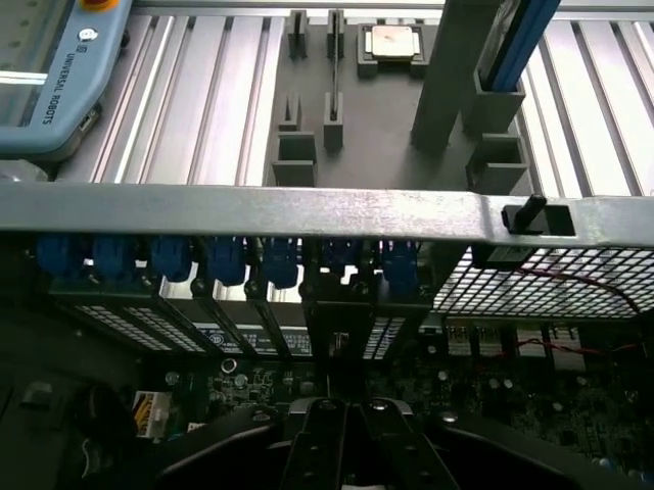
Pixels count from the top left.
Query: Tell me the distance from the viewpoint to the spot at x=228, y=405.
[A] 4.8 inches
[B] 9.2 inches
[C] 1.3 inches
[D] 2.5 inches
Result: [B]
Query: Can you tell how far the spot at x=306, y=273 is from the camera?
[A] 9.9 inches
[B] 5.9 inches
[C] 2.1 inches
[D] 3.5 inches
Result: [B]
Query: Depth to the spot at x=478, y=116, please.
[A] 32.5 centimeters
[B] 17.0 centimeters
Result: [A]
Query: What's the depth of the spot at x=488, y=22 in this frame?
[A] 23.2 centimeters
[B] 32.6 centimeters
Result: [A]
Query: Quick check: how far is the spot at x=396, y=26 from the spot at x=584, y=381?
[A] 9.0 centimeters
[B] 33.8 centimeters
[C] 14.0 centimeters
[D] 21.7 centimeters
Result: [B]
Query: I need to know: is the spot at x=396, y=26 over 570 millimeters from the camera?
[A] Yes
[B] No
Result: [B]
